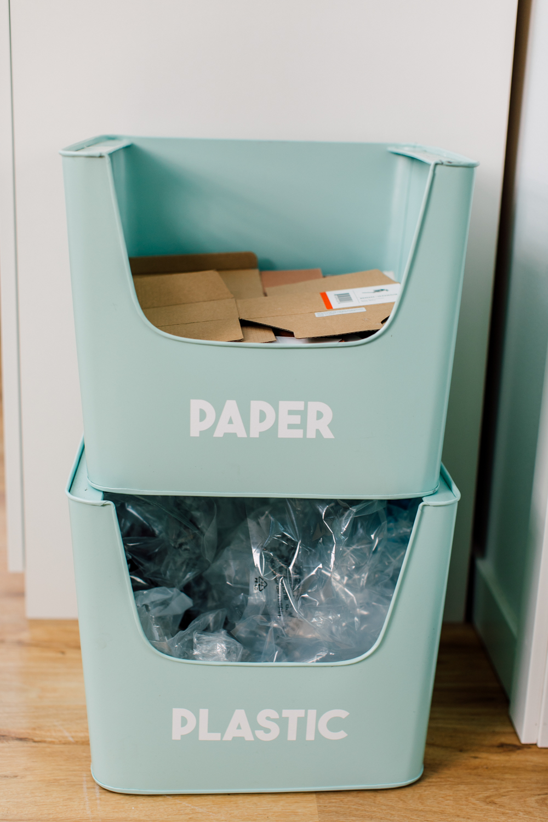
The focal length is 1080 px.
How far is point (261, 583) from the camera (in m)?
1.130
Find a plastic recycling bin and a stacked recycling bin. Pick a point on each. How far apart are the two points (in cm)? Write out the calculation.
Plastic recycling bin: at (254, 698), depth: about 106.6 cm
Stacked recycling bin: at (273, 462), depth: about 100.7 cm
Offset in the image plane: about 23.6 cm
Depth offset = 106.6 - 100.7 = 5.9 cm
Distance = sqrt(offset in the image plane^2 + depth offset^2) = sqrt(23.6^2 + 5.9^2) = 24.3 cm
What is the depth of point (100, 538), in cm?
102.6
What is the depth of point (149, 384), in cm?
98.2
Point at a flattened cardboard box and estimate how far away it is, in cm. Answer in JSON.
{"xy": [312, 306], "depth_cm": 109.1}
